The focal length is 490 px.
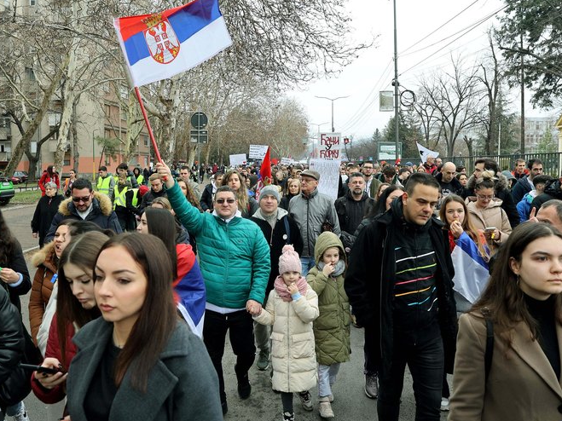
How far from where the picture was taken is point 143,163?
77212 mm

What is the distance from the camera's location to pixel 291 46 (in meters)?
13.3

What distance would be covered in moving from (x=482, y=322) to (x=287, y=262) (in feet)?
7.06

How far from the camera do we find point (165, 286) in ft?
6.15

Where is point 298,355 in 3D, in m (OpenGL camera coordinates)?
(0.14, -1.23, -4.16)

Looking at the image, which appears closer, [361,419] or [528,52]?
[361,419]

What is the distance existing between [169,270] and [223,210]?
2448mm

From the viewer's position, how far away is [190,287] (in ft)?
11.0

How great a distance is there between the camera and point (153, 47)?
4605 millimetres

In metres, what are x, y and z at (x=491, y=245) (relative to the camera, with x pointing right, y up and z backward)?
(2.04, -0.34, -4.77)

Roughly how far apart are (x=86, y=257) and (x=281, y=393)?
221 centimetres

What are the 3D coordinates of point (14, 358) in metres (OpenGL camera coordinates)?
(-1.45, -0.80, -2.64)

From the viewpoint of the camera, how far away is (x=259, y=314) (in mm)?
4228

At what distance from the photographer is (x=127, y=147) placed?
31302mm

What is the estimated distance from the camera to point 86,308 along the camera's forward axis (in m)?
2.54

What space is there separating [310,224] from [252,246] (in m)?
2.16

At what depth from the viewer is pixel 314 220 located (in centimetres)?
654

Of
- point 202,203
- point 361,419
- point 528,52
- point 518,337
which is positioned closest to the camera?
point 518,337

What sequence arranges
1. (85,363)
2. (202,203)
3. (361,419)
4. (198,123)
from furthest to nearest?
(198,123)
(202,203)
(361,419)
(85,363)

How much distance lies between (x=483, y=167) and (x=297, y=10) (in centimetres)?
673

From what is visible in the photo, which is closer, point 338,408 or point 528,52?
point 338,408

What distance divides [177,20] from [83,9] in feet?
54.0

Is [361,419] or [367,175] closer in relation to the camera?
[361,419]
